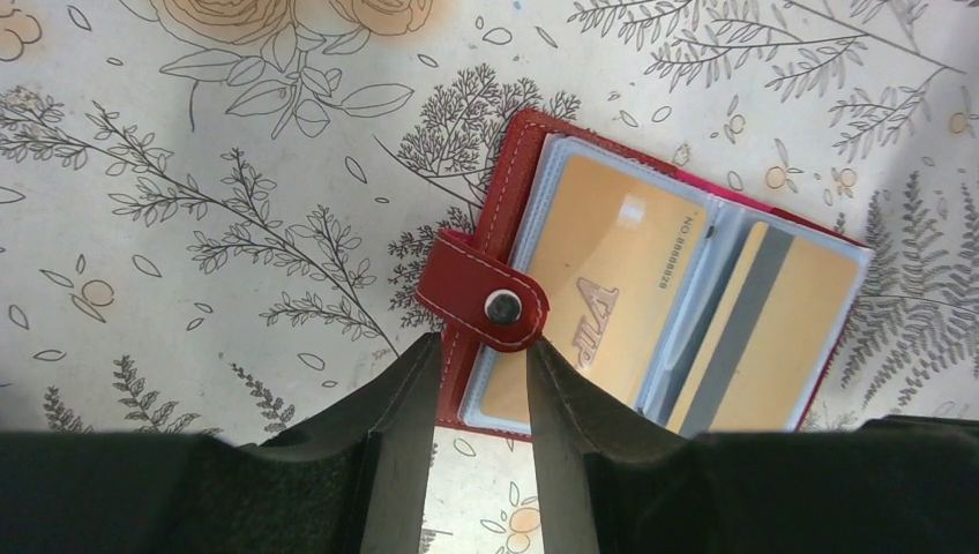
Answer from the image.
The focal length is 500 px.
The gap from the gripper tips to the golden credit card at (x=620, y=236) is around 5 cm.
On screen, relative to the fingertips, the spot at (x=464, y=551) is lower.
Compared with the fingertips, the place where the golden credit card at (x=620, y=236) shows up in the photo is higher.
